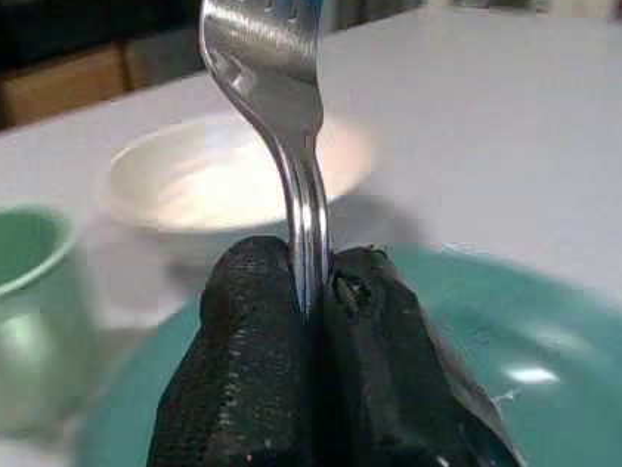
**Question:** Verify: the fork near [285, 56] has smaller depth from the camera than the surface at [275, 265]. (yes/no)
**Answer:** No.

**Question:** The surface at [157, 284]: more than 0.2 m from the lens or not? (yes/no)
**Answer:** Yes.

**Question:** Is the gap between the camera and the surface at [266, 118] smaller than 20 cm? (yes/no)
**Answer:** Yes.

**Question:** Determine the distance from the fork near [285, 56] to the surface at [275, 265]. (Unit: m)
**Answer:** About 0.052 m.

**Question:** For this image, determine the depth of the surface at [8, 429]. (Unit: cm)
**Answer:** About 25.8 cm.

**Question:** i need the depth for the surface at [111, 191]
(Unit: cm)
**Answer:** About 33.4 cm.

